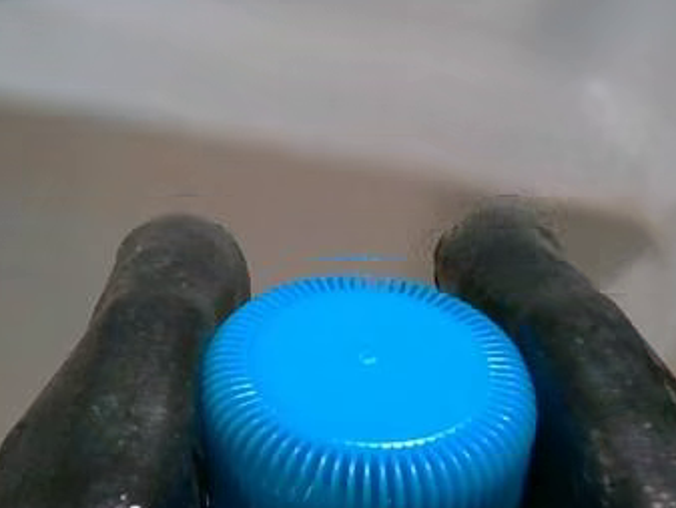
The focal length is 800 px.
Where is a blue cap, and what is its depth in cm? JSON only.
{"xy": [370, 414], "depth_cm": 6.3}
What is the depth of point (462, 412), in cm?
6.4
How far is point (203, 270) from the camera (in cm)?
8.1
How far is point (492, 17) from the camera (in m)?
0.24
